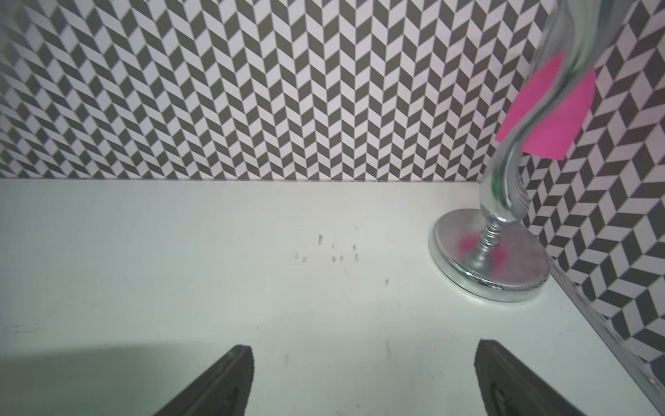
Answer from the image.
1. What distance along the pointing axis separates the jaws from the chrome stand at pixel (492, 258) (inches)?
about 7.2 in
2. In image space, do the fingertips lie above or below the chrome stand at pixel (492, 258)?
below
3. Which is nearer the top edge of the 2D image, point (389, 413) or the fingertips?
the fingertips
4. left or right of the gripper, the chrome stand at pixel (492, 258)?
right
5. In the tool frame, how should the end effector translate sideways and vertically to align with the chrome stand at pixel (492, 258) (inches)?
right: 7.1 in; down: 3.5 in
